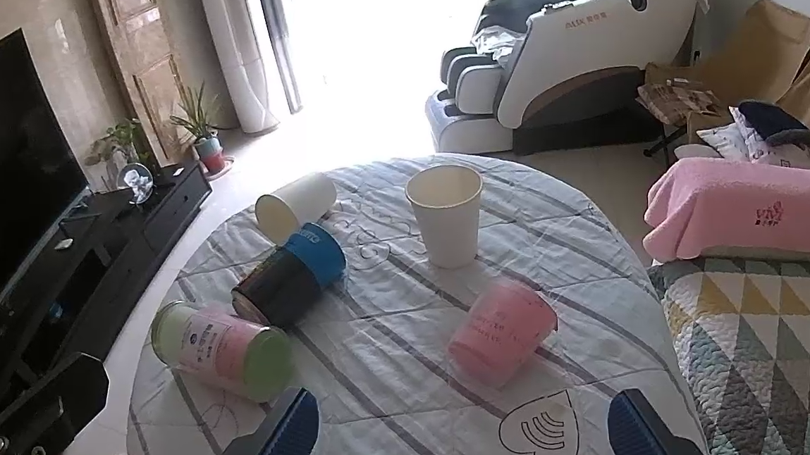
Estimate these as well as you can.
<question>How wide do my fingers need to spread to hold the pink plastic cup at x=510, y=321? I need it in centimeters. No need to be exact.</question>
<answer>6 cm wide.</answer>
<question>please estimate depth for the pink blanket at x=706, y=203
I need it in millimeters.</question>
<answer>The camera is 781 mm from the pink blanket at x=706, y=203.</answer>
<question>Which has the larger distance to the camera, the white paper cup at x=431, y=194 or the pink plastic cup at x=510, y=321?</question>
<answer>The white paper cup is the more distant one.</answer>
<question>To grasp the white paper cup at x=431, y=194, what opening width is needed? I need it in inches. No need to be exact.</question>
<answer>2 in wide.</answer>
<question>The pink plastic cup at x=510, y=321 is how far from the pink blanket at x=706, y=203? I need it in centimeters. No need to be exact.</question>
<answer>~68 cm</answer>
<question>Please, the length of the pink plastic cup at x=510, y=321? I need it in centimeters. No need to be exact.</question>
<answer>Maybe 8 cm.</answer>
